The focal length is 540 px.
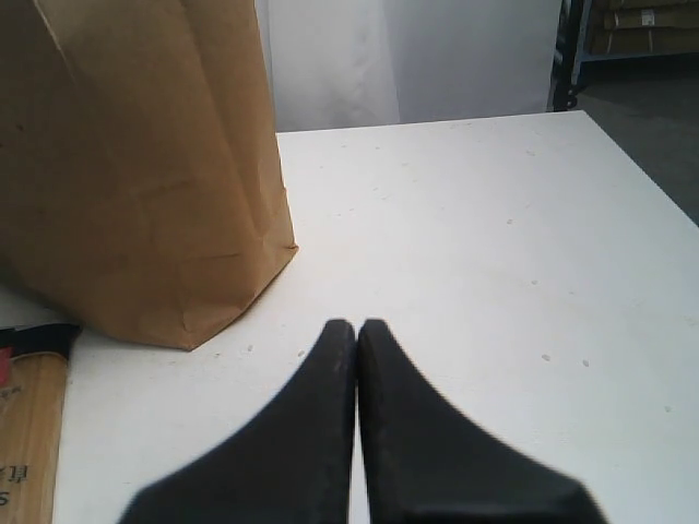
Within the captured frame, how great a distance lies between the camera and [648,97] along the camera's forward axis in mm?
2569

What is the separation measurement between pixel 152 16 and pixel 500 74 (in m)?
0.690

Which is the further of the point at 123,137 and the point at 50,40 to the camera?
the point at 123,137

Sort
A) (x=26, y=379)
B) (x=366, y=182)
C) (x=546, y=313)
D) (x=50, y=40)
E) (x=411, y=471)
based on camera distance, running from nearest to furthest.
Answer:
(x=411, y=471) → (x=50, y=40) → (x=26, y=379) → (x=546, y=313) → (x=366, y=182)

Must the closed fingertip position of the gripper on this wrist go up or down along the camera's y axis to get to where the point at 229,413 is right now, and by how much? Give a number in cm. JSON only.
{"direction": "down", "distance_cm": 7.2}

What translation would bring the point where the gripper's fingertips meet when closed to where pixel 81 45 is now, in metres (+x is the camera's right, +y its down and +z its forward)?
(-0.132, -0.128, 0.144)

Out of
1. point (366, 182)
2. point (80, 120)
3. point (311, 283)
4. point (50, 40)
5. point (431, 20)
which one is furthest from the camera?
point (431, 20)

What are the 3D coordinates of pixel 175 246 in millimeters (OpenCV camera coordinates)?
(-112, 4, 349)

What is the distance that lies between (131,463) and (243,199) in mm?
171

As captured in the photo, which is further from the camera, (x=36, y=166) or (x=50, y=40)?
(x=36, y=166)

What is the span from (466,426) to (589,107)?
2751mm

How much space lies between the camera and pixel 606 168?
1.811 feet

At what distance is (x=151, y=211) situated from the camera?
0.330 metres

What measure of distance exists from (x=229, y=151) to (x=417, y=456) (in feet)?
0.987

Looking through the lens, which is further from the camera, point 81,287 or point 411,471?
point 81,287

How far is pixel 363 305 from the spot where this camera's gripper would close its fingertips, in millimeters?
286

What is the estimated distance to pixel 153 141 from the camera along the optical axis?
0.305 metres

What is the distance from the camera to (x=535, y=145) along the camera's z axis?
23.94 inches

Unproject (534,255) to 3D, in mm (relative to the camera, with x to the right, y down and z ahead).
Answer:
(151, 13, 439)

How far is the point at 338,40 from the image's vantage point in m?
0.722

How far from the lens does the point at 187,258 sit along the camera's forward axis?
1.170ft

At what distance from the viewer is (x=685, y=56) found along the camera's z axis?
2959 mm

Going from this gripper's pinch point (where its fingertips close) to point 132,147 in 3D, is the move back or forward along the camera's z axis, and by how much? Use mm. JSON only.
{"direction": "forward", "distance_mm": 182}

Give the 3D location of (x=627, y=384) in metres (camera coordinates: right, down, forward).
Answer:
(0.168, 0.087, 0.327)

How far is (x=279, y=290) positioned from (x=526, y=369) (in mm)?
193

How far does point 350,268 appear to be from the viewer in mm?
445

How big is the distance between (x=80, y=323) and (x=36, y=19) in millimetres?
221
